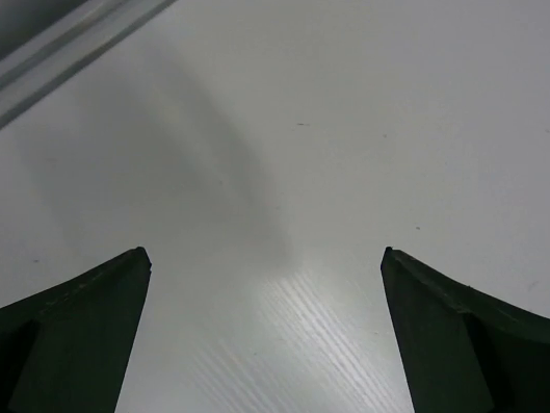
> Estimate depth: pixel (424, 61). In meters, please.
About 0.311 meters.
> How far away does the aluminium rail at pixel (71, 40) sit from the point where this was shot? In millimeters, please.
Around 296 millimeters.
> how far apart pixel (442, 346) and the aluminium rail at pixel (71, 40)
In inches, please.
~12.4 inches
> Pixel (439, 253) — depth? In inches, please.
Roughly 12.1 inches.
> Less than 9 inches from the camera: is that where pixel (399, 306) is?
yep
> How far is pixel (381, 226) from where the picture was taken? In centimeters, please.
It's about 30.3 centimeters away.
